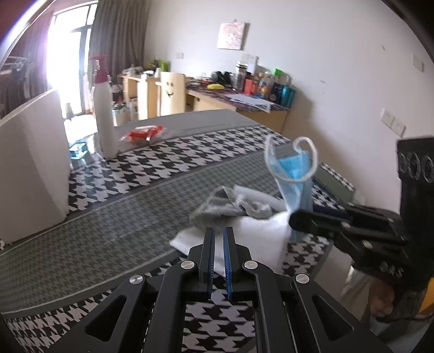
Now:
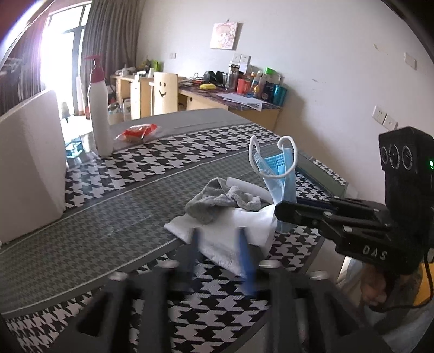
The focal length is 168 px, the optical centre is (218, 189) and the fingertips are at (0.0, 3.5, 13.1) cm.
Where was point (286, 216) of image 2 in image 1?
[300, 225]
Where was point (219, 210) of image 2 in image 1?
[226, 220]
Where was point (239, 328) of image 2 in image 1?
[241, 339]
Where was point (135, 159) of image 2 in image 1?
[140, 161]
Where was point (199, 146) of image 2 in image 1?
[206, 149]
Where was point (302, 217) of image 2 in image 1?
[319, 228]
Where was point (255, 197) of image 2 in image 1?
[265, 205]
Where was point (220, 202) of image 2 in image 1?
[227, 212]
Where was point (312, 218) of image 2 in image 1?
[329, 229]
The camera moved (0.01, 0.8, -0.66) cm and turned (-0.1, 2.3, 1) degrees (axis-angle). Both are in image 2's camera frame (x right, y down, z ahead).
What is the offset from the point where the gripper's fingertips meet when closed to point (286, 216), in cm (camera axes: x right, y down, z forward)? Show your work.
Match in image 1: (300, 225)
Lens distortion: too large to triangulate
Depth by eye ≈ 13.5 cm
Right of the camera ≈ 5.9 cm
Down from the camera ≈ 2.3 cm
From the fingertips = (right, down, depth) - fingertips = (5.9, 2.3, 13.5) - (0.0, 3.5, 13.1) = (5.9, -1.2, 0.4) cm
Between the fingers? no
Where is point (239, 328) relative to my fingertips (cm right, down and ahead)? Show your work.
Match in image 1: (241, 339)
Lens distortion: too large to triangulate
Depth by eye ≈ 11.5 cm
Right of the camera ≈ 2.0 cm
Down from the camera ≈ 13.0 cm
From the fingertips = (right, down, depth) - fingertips = (2.0, 13.0, 11.5) - (0.0, 3.5, 13.1) = (2.0, 9.5, -1.6) cm
Between the fingers? no
